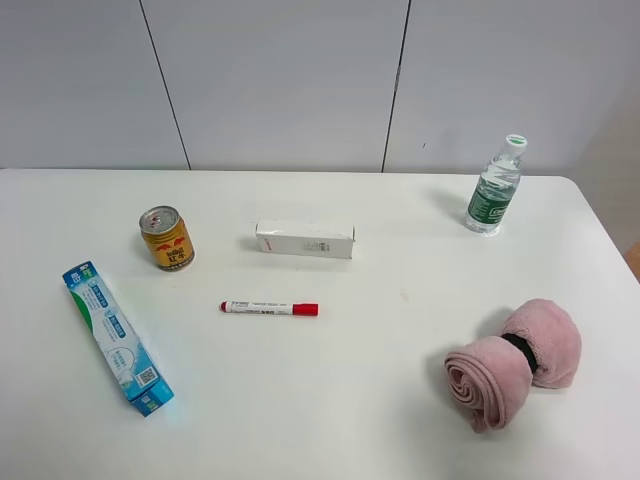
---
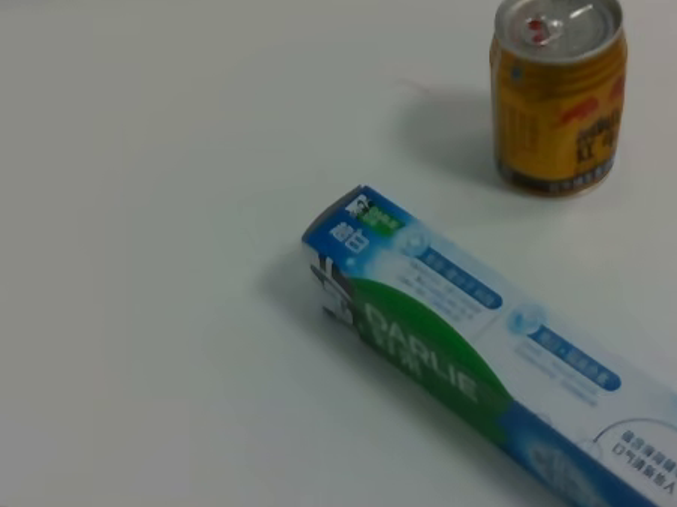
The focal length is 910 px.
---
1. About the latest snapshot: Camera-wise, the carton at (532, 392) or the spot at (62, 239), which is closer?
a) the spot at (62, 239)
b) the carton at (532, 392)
b) the carton at (532, 392)
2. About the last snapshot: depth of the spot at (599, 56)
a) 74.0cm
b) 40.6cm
b) 40.6cm
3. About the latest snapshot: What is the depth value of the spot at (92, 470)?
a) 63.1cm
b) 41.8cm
b) 41.8cm
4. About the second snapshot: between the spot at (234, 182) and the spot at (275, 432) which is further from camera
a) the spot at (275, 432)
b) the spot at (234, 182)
b) the spot at (234, 182)
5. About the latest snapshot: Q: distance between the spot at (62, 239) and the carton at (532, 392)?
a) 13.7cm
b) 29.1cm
b) 29.1cm
